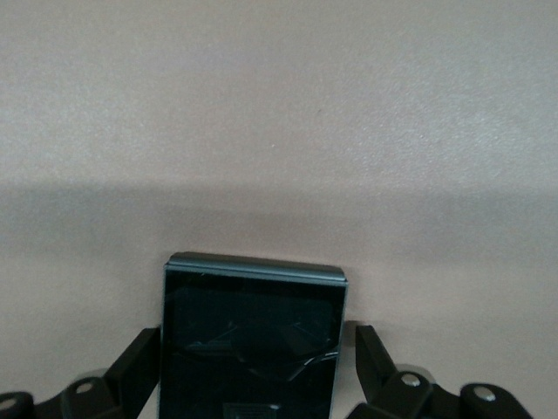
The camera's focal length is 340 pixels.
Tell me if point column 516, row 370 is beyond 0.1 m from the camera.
Yes
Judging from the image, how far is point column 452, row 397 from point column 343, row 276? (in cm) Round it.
The distance is about 5 cm.
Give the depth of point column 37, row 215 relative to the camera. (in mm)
Close to 146 mm.
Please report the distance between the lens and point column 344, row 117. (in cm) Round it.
I'd estimate 14 cm.
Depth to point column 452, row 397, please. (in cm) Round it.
Depth: 10 cm.
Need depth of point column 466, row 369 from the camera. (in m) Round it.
0.15 m from the camera.
